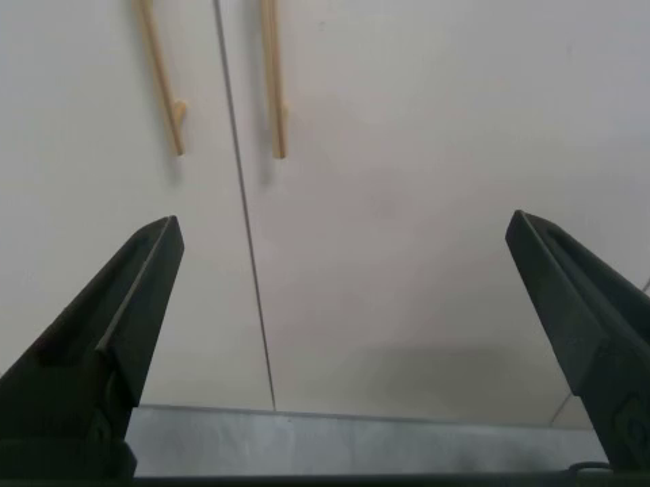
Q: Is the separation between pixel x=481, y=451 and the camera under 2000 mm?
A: Yes.
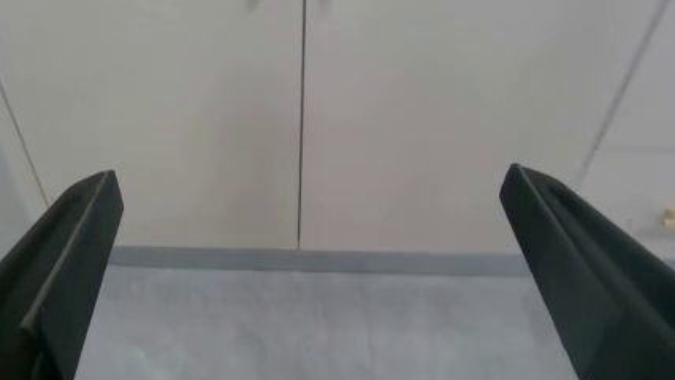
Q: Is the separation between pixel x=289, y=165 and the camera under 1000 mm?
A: Yes.
